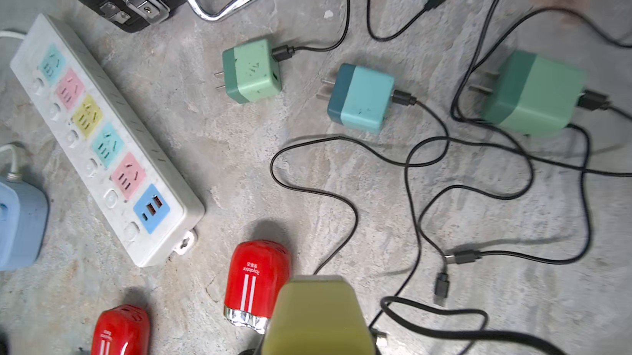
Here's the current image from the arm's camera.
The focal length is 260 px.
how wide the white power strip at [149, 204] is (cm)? about 8.4 centimeters
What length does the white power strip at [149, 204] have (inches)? about 12.0 inches
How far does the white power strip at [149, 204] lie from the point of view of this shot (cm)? about 24.8 centimeters
